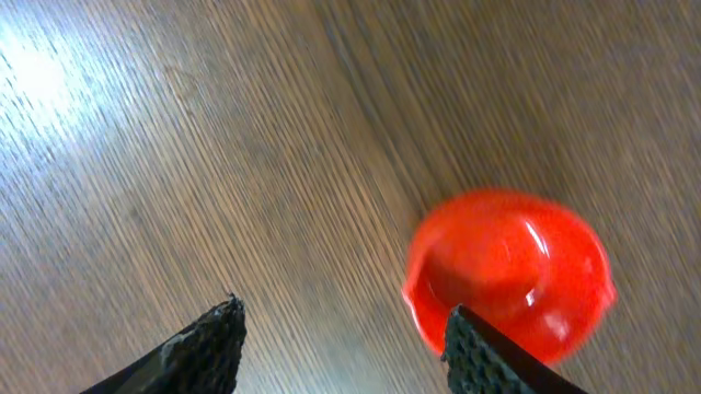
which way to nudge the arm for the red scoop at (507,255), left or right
That's right.
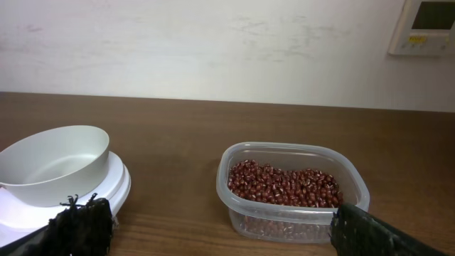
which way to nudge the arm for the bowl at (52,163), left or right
That's left.
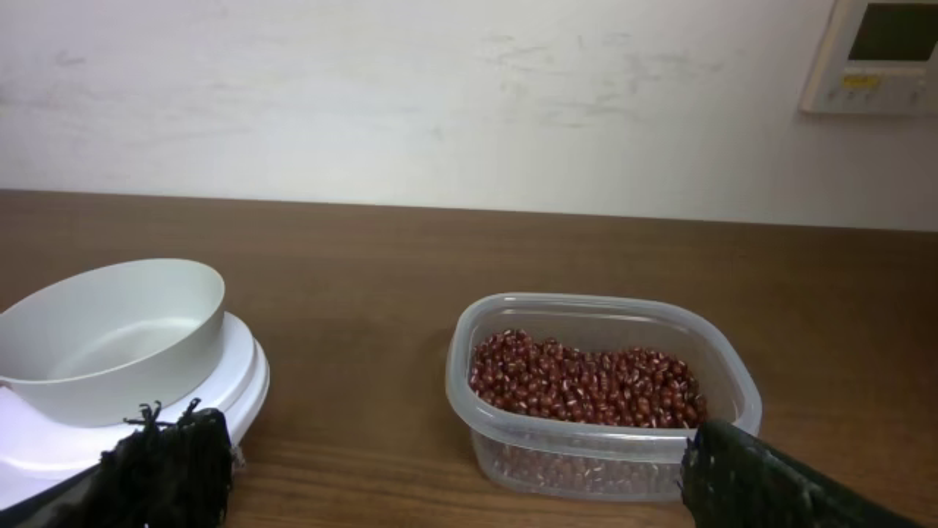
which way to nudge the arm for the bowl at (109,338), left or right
That's left.
